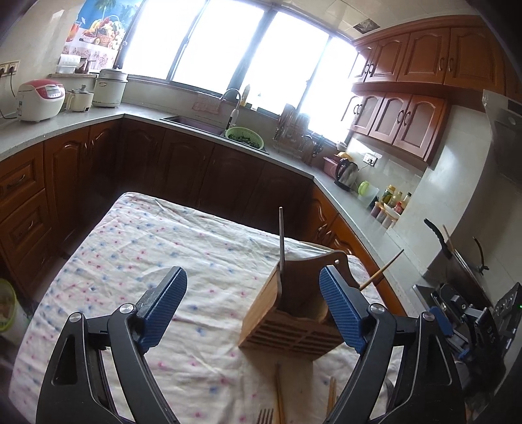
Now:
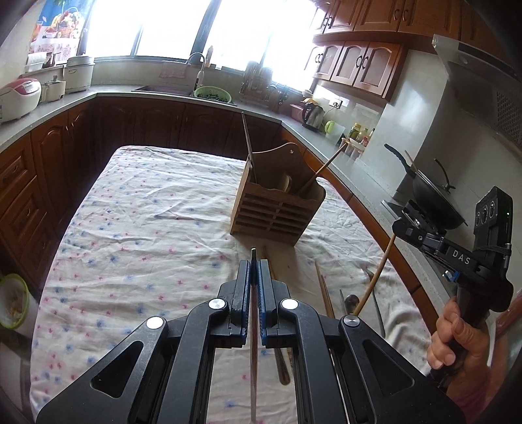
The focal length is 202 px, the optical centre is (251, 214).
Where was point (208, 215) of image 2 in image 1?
[214, 318]
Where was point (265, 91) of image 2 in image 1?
[299, 140]
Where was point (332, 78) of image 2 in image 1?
[370, 133]
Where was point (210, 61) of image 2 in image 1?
[246, 100]
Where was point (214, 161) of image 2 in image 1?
[234, 233]
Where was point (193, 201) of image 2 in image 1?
[199, 295]
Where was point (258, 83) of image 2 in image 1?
[293, 131]
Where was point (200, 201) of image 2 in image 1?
[207, 294]
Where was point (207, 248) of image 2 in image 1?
[207, 368]
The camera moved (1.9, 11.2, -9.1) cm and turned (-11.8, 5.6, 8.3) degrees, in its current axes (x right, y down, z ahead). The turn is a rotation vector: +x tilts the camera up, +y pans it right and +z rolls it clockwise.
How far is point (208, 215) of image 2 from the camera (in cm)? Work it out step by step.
In image 1: (214, 318)
Lens distortion: too large to triangulate
Depth by eye ≈ 40.3 cm
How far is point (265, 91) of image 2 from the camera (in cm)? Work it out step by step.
In image 1: (299, 140)
Lens distortion: too large to triangulate
Depth by eye ≈ 154.2 cm
